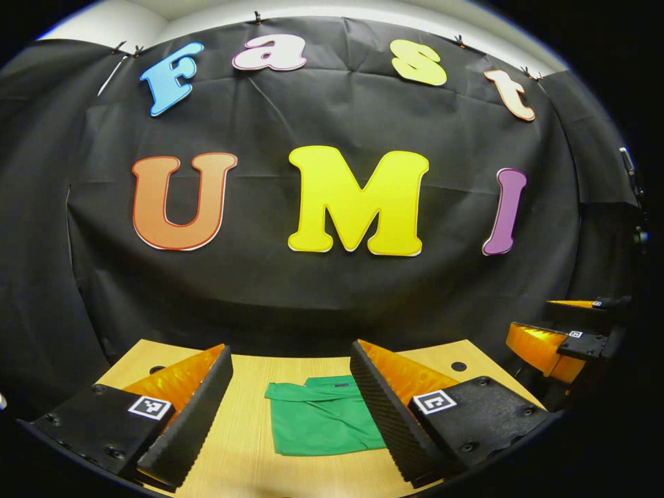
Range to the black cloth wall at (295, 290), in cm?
Approx. 51 centimetres

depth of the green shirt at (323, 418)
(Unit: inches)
Approx. 13 inches

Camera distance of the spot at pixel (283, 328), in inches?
Approx. 21 inches

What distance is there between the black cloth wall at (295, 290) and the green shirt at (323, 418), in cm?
Approx. 35 centimetres

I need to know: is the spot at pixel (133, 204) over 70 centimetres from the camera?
No

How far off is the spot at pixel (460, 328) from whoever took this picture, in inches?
Approx. 25 inches

